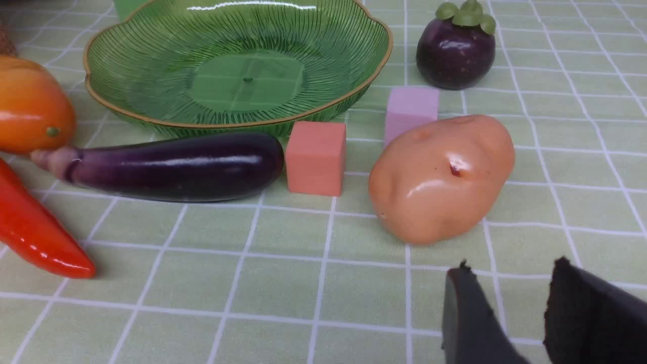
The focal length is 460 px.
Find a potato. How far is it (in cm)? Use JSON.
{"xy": [440, 177], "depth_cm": 22.9}
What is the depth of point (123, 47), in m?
0.37
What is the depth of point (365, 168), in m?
0.32
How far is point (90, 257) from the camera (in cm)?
26.6
